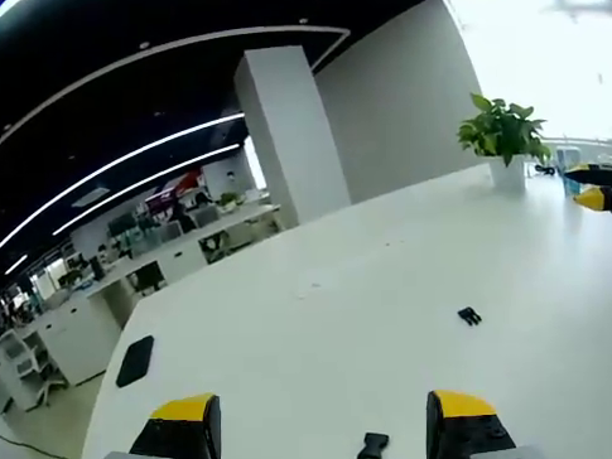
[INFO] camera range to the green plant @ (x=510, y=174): 73.5 cm.
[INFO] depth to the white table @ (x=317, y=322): 36.9 cm.
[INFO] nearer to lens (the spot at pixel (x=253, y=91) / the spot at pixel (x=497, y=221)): The spot at pixel (x=497, y=221).
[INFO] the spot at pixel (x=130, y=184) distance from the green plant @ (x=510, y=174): 501.5 cm.
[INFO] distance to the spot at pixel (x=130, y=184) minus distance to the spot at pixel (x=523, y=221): 347.8 cm.
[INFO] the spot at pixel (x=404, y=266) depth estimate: 45.1 cm.
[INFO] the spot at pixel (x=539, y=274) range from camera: 27.7 cm.
